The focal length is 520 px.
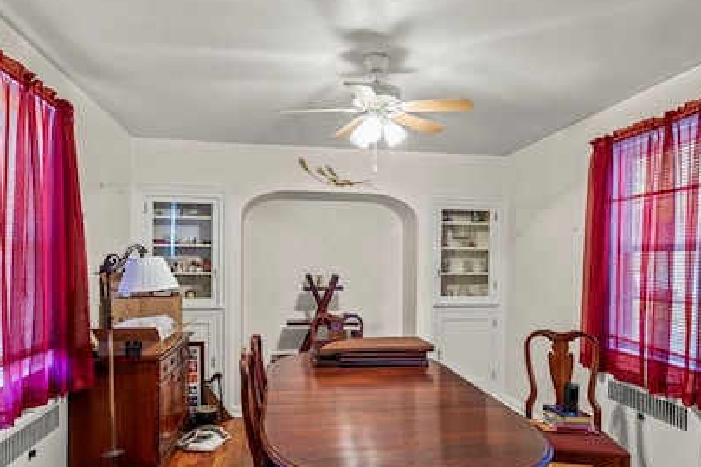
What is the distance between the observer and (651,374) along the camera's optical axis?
2.79 meters

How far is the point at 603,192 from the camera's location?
11.2 ft

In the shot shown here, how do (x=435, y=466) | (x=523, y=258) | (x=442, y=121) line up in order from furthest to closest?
1. (x=523, y=258)
2. (x=442, y=121)
3. (x=435, y=466)

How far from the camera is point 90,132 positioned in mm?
3559

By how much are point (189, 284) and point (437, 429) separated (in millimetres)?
3414

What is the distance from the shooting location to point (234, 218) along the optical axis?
466 cm

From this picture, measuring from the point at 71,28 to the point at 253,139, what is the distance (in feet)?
6.74

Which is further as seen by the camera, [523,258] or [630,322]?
[523,258]

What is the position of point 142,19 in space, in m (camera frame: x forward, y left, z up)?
(2.43, 0.91, 0.94)

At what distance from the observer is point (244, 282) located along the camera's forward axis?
16.7ft

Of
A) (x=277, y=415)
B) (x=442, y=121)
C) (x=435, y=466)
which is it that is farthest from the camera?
(x=442, y=121)

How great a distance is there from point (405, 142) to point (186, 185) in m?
1.94

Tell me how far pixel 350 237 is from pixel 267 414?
3369 mm

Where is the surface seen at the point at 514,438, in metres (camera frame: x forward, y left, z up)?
(1.72, -0.57, -0.71)

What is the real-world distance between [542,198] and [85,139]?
344cm

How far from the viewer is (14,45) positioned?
8.49 feet

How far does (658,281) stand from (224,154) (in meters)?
3.51

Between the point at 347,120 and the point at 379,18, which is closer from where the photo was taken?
the point at 379,18

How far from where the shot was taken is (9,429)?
229 cm

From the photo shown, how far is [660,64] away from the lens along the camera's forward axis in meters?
2.79

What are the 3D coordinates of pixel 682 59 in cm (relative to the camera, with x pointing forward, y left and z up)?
(270, -174, 90)

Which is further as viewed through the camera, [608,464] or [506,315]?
[506,315]

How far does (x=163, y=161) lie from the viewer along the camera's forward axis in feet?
15.1
